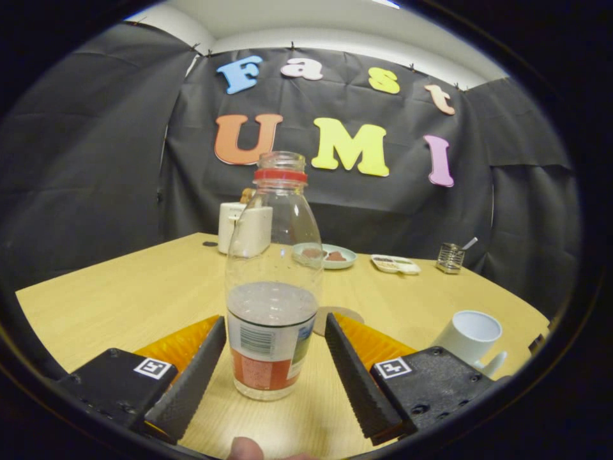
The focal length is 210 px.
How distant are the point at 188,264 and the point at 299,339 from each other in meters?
0.385

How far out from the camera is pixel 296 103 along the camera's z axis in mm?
772

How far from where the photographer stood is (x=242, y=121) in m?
0.763

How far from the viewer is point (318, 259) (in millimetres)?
119

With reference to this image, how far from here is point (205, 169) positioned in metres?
0.767

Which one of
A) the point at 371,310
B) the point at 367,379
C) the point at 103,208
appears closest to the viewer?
the point at 367,379

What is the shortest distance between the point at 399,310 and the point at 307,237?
294 millimetres

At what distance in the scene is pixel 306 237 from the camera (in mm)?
114

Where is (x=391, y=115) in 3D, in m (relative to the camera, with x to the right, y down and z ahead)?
(0.421, -0.605, 0.779)

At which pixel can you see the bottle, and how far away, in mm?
(273,281), 106 mm

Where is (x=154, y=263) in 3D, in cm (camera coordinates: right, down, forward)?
(-32.7, 8.2, 36.3)

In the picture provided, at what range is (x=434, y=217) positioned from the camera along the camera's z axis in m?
0.812

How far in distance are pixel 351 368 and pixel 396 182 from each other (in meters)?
0.853

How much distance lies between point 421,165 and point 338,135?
394 millimetres

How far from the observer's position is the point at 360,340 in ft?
0.346

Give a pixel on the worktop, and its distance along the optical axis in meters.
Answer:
[142, 287], 0.254 meters

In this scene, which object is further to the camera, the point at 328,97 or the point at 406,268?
the point at 328,97

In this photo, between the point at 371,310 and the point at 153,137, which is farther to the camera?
the point at 153,137

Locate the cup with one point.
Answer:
(470, 338)

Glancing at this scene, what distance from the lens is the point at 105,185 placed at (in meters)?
0.512
